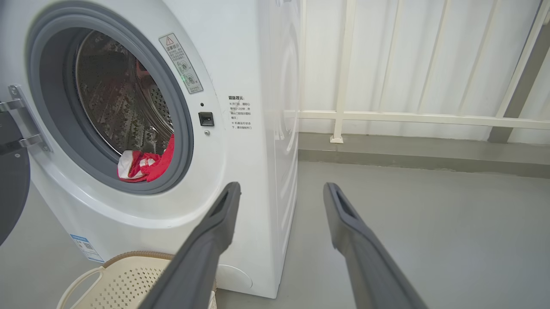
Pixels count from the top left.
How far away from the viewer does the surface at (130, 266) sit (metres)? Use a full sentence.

The surface at (130, 266) has a depth from the camera of 0.518 m.

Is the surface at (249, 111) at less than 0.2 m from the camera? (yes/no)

no

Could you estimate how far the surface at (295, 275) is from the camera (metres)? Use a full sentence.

From the lens, the surface at (295, 275) is about 0.601 m away.

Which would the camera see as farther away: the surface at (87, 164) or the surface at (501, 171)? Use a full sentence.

Depth comparison of the surface at (87, 164) and the surface at (501, 171): the farther is the surface at (501, 171).

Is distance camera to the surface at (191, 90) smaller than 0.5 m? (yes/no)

yes

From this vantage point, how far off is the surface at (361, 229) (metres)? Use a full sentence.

Measured from the camera, the surface at (361, 229) is 0.078 m away.

